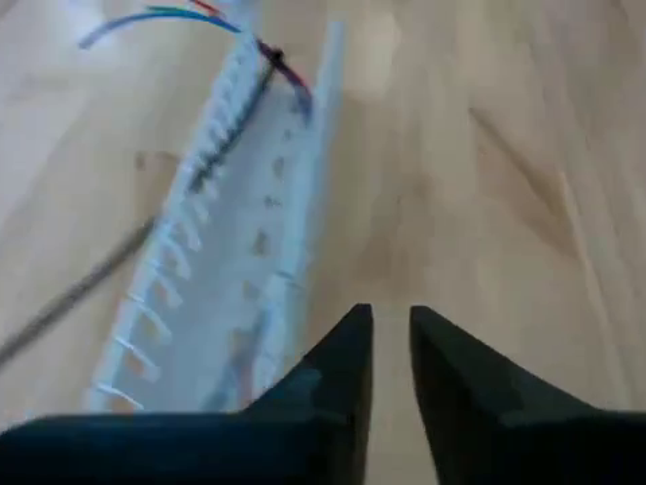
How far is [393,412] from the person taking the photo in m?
0.181

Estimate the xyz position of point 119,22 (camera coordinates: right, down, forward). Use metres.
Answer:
(-0.151, -0.164, 0.334)

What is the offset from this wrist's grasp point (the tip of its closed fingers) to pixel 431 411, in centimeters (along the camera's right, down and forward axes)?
(0.4, 1.3, -2.4)

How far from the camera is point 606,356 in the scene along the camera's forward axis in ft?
0.630

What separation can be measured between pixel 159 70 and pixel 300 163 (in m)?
0.128

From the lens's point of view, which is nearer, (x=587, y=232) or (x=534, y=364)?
(x=534, y=364)

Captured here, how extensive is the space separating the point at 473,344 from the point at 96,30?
358mm

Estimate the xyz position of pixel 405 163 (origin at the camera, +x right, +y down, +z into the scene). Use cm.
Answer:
(4.8, -4.6, 25.1)

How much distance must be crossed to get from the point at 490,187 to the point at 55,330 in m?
0.230

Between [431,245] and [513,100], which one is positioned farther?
[513,100]

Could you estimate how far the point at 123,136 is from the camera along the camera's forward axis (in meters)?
0.267

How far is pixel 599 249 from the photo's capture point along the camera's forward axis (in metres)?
0.221

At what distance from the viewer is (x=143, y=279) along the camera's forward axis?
212 mm

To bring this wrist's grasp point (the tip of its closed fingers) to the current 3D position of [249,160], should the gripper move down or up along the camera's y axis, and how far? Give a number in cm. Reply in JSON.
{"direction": "up", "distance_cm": 6.7}

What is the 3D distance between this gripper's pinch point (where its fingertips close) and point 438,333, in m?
0.023

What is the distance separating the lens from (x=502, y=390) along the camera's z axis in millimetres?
62

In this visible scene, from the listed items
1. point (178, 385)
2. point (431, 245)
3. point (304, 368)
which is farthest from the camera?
point (431, 245)

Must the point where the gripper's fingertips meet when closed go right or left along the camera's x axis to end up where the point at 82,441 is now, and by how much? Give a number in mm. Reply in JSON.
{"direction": "left", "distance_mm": 37}

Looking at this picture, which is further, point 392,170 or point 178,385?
point 392,170

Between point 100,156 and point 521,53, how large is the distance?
0.950 feet

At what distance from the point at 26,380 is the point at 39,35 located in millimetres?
256

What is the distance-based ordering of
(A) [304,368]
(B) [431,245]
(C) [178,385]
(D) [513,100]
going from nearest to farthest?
(A) [304,368] → (C) [178,385] → (B) [431,245] → (D) [513,100]

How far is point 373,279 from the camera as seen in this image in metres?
0.213

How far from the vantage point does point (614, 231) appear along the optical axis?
226mm

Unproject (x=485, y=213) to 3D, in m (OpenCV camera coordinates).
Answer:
(0.089, -0.016, 0.233)

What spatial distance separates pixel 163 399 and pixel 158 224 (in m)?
0.091

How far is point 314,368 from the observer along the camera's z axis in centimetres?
7.1
